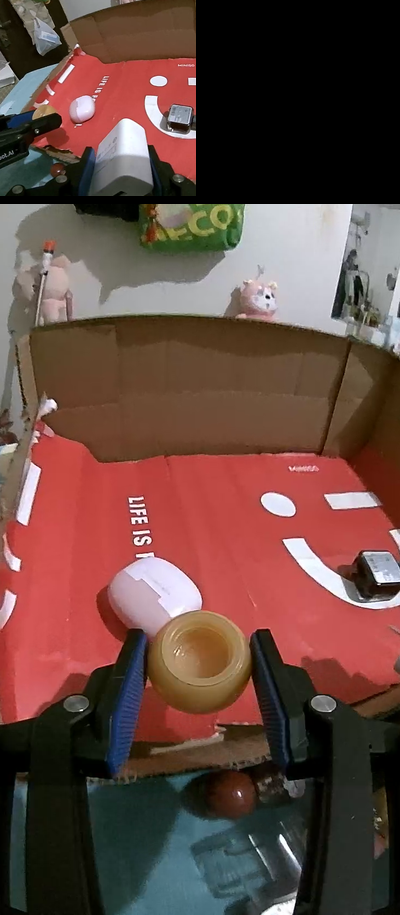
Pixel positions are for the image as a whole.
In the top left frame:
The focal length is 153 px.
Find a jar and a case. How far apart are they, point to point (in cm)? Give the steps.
Jar: pixel (43, 111), depth ≈ 17.6 cm
Case: pixel (81, 108), depth ≈ 24.5 cm
Gap in the image plane ≈ 3.4 cm
Depth gap = 24.5 − 17.6 = 6.9 cm
Straight-line distance = √(gap in the image plane² + depth gap²) = √(3.4² + 6.9²) = 7.7 cm
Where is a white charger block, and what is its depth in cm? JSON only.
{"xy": [122, 167], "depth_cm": 8.1}
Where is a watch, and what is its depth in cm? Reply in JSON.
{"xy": [183, 119], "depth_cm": 17.9}
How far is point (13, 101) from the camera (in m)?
0.430
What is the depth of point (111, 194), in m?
0.086
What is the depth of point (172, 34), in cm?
26.4
